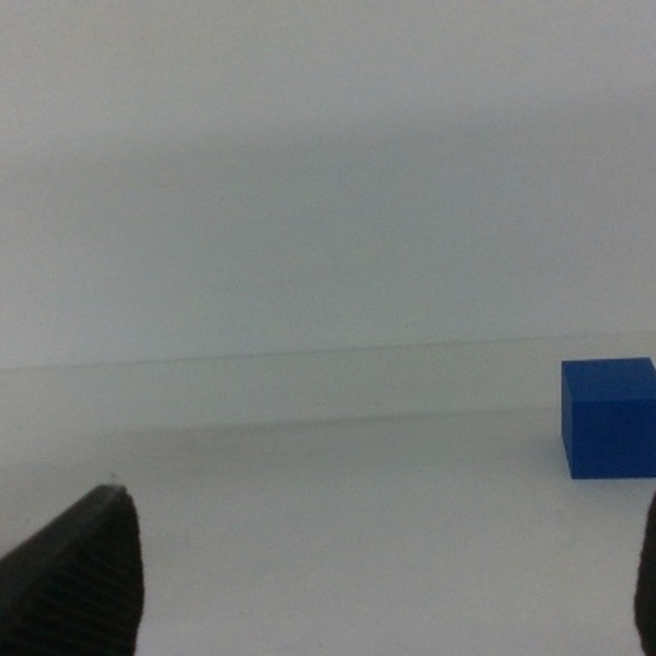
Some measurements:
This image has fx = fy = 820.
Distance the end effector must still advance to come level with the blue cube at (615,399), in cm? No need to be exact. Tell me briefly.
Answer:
30 cm ahead.
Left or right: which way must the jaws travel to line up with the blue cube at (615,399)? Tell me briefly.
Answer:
Right.
